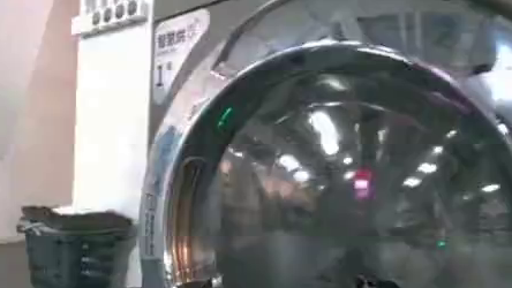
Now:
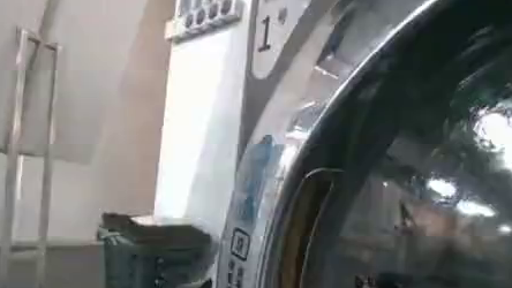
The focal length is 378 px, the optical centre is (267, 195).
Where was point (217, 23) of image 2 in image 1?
[124, 22]
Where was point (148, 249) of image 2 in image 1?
[72, 235]
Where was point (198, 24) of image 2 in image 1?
[106, 22]
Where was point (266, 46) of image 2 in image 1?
[161, 83]
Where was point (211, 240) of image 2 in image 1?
[131, 222]
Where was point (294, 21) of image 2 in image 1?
[175, 71]
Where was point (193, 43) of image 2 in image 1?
[101, 39]
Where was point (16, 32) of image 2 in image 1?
out of view
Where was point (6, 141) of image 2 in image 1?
out of view
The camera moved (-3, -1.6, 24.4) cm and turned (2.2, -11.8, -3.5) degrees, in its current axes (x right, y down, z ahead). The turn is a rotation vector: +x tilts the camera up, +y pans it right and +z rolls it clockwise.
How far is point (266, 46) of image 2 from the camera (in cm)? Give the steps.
Same point in image 1: (161, 83)
Lens distortion: small
With the camera's turn undone = (161, 83) rotated by (-2.2, 11.8, 3.5) degrees = (248, 98)
Shift in y = 98 − 46 = 52 px
Pixels from centre = 98 − 195 = -97 px
Depth = (focal length × move down − pixels from centre × move ahead) / shift = (378 × (-1.6) − (-97) × 24.4) / 52 = (-604.8 − (-2366.8)) / 52 = 1762 / 52 = 33.9 cm
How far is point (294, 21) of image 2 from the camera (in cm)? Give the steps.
Same point in image 1: (175, 71)
Lens distortion: small
With the camera's turn undone = (175, 71) rotated by (-2.2, 11.8, 3.5) degrees = (262, 87)
Shift in y = 87 − 21 = 66 px
Pixels from centre = 87 − 195 = -108 px
Depth = (focal length × move down − pixels from centre × move ahead) / shift = (378 × (-1.6) − (-108) × 24.4) / 66 = (-604.8 − (-2635.2)) / 66 = 2030.4 / 66 = 30.8 cm
